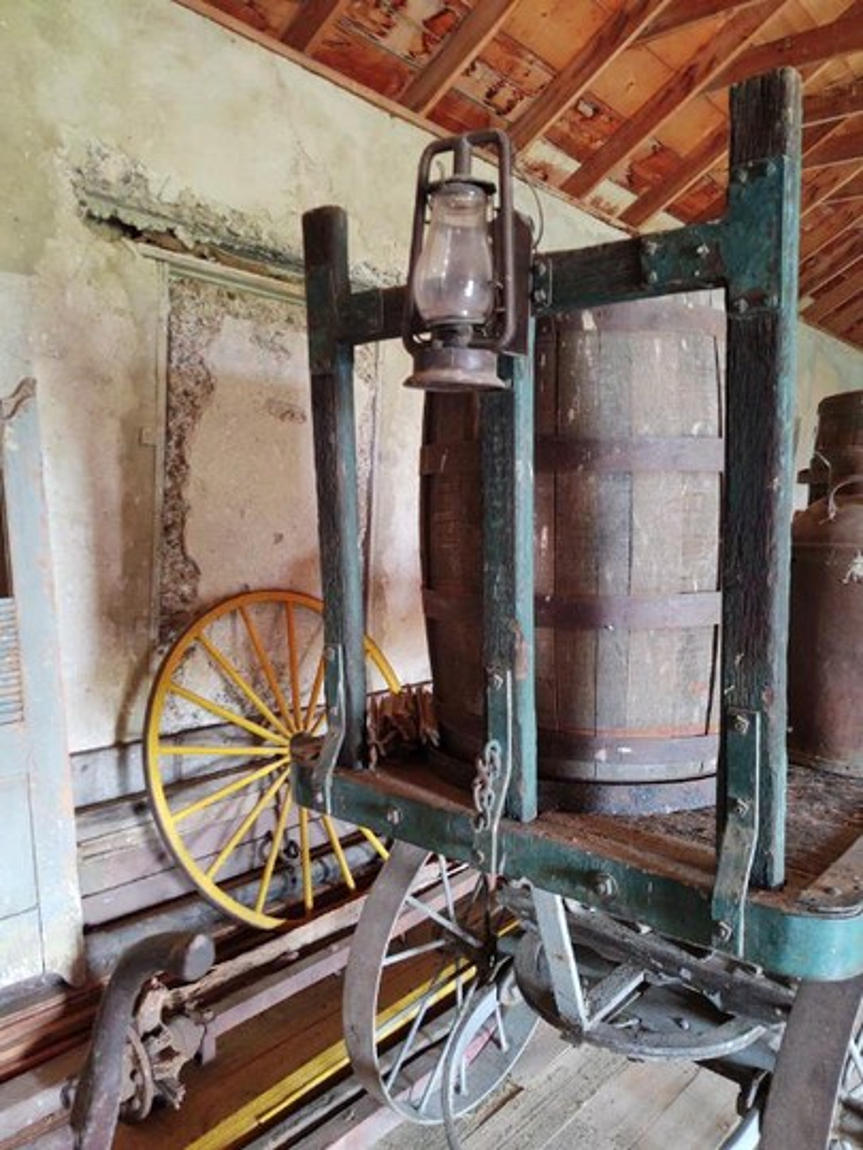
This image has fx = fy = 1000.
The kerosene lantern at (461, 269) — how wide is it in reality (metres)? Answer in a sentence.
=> For the kerosene lantern at (461, 269), the width is 0.15 m.
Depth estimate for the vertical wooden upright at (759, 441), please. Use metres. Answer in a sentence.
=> The distance between the lens and the vertical wooden upright at (759, 441) is 1.36 m.
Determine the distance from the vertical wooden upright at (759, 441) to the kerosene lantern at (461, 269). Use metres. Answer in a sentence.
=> The segment joining the vertical wooden upright at (759, 441) and the kerosene lantern at (461, 269) has a length of 0.49 m.
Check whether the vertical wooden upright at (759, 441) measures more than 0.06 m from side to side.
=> yes
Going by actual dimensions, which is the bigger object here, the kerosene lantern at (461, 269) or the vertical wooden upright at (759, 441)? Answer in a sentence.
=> The larger object between the kerosene lantern at (461, 269) and the vertical wooden upright at (759, 441) turns out to be the vertical wooden upright.
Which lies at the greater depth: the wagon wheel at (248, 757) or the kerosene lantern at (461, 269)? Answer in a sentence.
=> Of the two, the wagon wheel at (248, 757) and the kerosene lantern at (461, 269), the farther is the wagon wheel.
